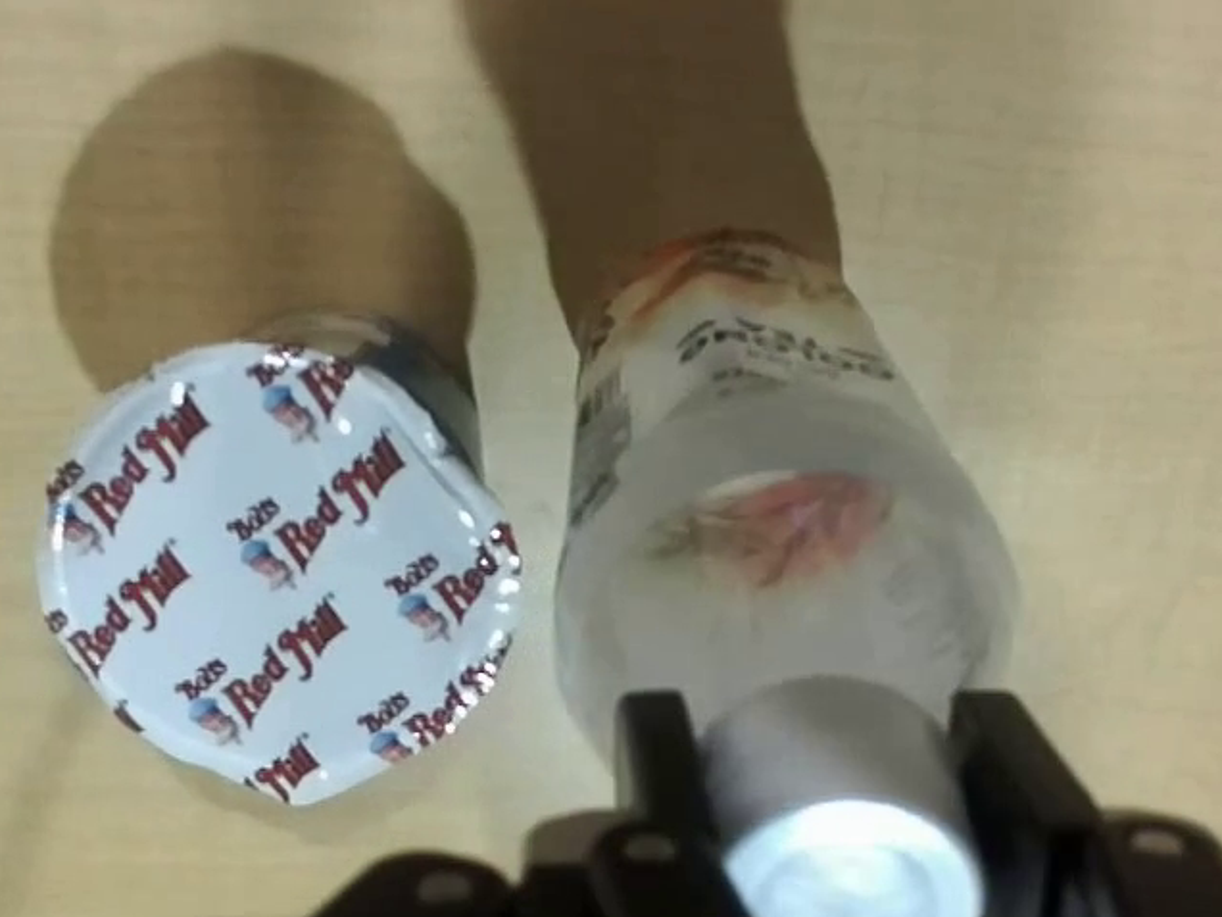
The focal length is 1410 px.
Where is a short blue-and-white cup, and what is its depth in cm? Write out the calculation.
Pixel: (277, 573)
Edges: (204, 346), (348, 788)
Size in pixels = sqrt((348 - 204)^2 + (788 - 346)^2) = 465 px
Real size ≈ 9.8 cm
Distance = focal length * real size / size in pixels = 1410 * 9.8 / 465 = 29.7 cm
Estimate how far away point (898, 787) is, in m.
0.148
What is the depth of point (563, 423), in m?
0.358
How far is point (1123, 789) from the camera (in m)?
0.410
